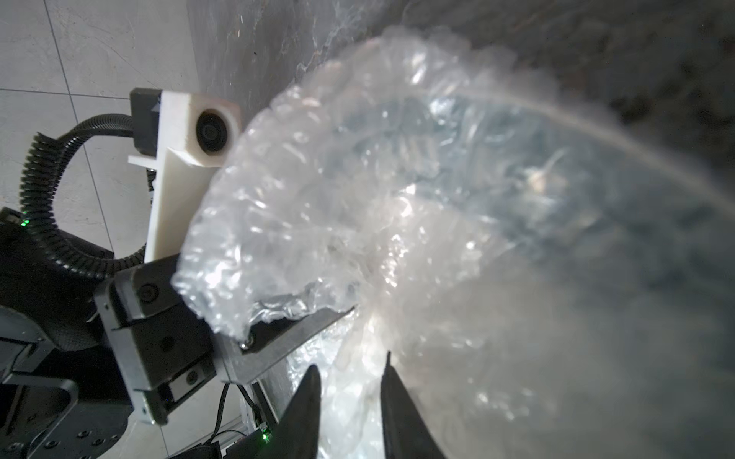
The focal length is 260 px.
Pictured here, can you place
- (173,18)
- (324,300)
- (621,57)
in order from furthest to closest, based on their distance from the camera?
(173,18)
(324,300)
(621,57)

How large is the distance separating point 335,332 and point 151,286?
8.2 centimetres

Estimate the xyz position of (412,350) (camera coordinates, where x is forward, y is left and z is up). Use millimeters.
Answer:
(103, -22, -45)

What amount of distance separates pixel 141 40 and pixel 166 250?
0.530m

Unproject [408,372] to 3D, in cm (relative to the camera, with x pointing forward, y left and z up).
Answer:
(10.5, -2.1, -5.4)

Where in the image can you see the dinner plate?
(417,147)

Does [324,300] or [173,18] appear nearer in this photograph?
[324,300]

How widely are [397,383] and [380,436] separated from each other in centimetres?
6.0

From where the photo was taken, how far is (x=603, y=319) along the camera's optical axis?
5.7 cm

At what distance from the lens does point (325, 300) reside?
107 millimetres

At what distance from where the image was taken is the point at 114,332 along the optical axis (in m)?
0.106

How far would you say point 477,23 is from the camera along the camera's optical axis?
6.8 cm

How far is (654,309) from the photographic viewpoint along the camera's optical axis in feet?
0.168

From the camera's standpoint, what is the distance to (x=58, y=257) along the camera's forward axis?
120 mm

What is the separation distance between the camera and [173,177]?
0.121 metres

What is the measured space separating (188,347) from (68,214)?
0.521 meters

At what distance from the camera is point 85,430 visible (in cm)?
15.0
